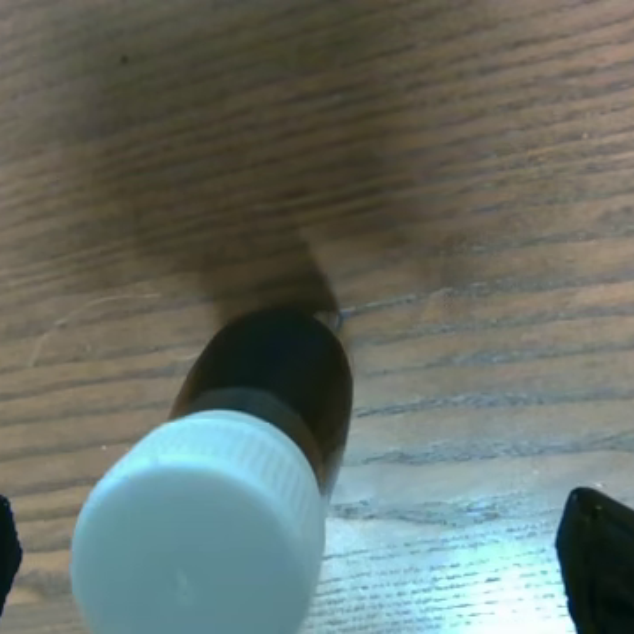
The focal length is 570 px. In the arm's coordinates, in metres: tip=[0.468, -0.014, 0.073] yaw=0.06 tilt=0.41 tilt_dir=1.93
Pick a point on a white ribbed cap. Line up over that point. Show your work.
White ribbed cap: pixel (196, 548)
Where the gripper would land: (268, 520)
Error right in the picture ≈ -0.004 m
Error up in the picture ≈ 0.009 m (as if seen from straight overhead; perspective puts the point's pixel below the landing spot)
Picture right, in the arm's axes = (cos(yaw), sin(yaw)) = (cos(0.06), sin(0.06)) = (0.998, 0.060)
Picture up, in the arm's axes = (-sin(yaw), cos(yaw)) = (-0.060, 0.998)
Move = error right · picture right + error up · picture up = -0.004 · (0.998, 0.060) + 0.009 · (-0.060, 0.998) = (-0.005, 0.009) m
Target = tip + move = (0.468, -0.014) + (-0.005, 0.009) = (0.463, -0.005) m
Length of the move = √((-0.005)² + 0.009²) = 0.010 m
Already lined up (within 0.02 m)? 0.010 < 0.02, so yes
